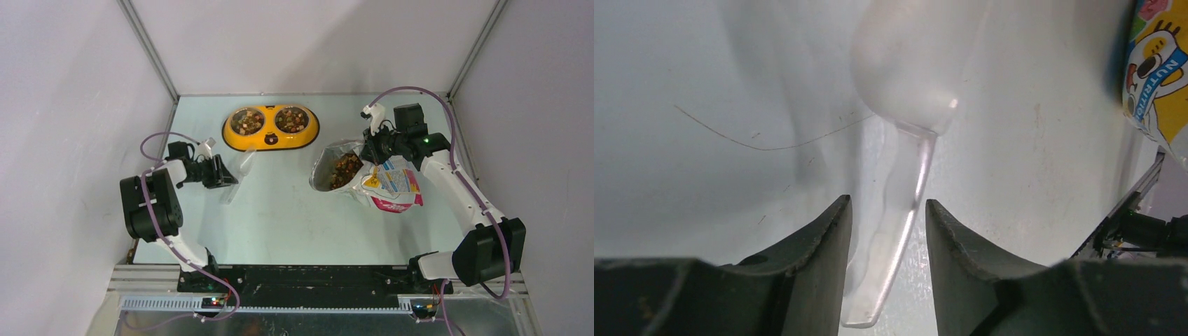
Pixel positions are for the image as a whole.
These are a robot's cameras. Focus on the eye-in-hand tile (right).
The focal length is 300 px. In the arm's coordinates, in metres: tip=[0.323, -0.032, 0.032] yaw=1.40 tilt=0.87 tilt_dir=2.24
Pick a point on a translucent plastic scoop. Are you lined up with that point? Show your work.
Translucent plastic scoop: at (909, 64)
Spot straight below the gripper: (857, 189)
Error right in the image ~ 0.037 m
Error up in the image ~ 0.068 m
Image right, in the arm's axes = (cos(yaw), sin(yaw)) = (cos(1.40), sin(1.40)) = (0.170, 0.985)
Image up, in the arm's axes = (-sin(yaw), cos(yaw)) = (-0.985, 0.170)
Move = error right * image right + error up * image up = 0.037 * (0.170, 0.985) + 0.068 * (-0.985, 0.170) = (-0.061, 0.048) m
New position = tip + move = (0.323, -0.032) + (-0.061, 0.048) = (0.262, 0.016) m
Distance to move = sqrt((-0.061)**2 + 0.048**2) = 0.078 m
Lined up (within 0.02 m)? 0.078 >= 0.02, so no
